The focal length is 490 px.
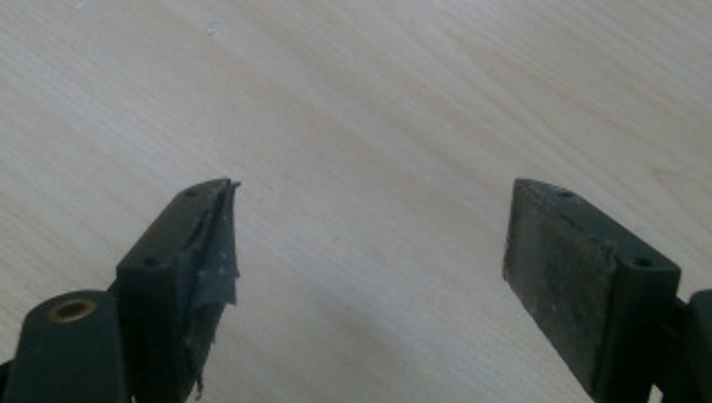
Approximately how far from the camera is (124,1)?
0.167 metres

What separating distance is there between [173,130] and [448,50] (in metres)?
0.109

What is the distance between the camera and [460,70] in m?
0.191

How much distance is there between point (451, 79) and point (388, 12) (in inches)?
1.44

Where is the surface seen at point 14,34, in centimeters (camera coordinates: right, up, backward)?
(-11.4, 5.6, -15.3)

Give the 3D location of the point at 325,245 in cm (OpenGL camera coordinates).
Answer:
(-1.0, -1.4, -16.0)

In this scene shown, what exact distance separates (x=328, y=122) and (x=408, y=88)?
0.035 metres

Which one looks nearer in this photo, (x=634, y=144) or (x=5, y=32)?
(x=5, y=32)

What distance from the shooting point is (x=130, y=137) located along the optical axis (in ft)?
0.503

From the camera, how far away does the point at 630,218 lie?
0.624ft

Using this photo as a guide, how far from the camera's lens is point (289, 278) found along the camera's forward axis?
0.154 m

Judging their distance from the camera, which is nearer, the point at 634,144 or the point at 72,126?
the point at 72,126

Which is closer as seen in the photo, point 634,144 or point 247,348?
point 247,348

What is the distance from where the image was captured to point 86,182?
145 mm

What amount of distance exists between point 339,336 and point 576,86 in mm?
139

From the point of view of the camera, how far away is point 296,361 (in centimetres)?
14.7

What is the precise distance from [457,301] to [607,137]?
9.4 cm

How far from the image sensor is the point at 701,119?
0.209 m

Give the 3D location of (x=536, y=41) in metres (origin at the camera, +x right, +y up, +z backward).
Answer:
(0.074, 0.066, -0.202)

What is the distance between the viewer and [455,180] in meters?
0.179

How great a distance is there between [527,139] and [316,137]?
3.22 inches
